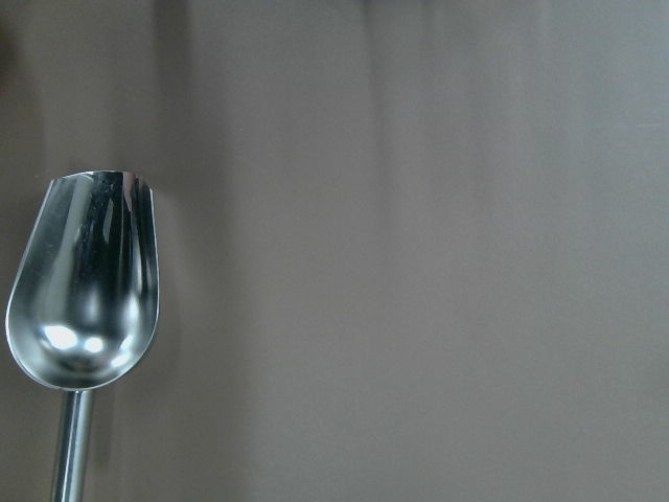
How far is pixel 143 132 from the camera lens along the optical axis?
34.5cm

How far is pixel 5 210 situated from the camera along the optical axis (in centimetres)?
34.7

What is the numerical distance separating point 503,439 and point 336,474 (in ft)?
0.408

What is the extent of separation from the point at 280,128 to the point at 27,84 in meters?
0.184

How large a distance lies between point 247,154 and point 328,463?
0.232 metres

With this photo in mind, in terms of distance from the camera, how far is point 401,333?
350mm

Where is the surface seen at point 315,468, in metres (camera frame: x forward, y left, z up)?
(0.353, 0.015, -0.160)

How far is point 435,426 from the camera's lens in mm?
352

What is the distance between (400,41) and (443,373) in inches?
9.46

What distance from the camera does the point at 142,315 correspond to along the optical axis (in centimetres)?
31.5

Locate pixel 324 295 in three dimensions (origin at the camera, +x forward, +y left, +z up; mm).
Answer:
(349, 8, -33)

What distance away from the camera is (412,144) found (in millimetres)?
345

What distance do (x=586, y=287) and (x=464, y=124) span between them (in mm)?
146

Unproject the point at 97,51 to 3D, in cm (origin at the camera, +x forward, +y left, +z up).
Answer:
(34.4, 17.0, 14.1)

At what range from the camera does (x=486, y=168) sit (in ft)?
1.133

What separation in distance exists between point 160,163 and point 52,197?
0.239 ft

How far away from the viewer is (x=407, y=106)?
34.4 cm

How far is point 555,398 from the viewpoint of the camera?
1.150ft
